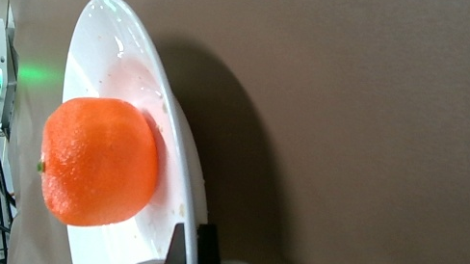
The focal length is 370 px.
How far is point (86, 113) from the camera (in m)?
0.18
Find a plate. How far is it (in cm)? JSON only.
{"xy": [113, 59], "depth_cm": 22.4}
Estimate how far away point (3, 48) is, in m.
0.68
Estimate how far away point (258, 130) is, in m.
0.15
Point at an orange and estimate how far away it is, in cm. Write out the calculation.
Pixel: (98, 163)
Endpoints: (98, 98), (98, 224)
Span in pixels = 224 − 98 = 126 px
True span ≈ 6.1 cm
Depth = focal length × true span ÷ span in pixels = 370 × 6.1 ÷ 126 = 17.9 cm
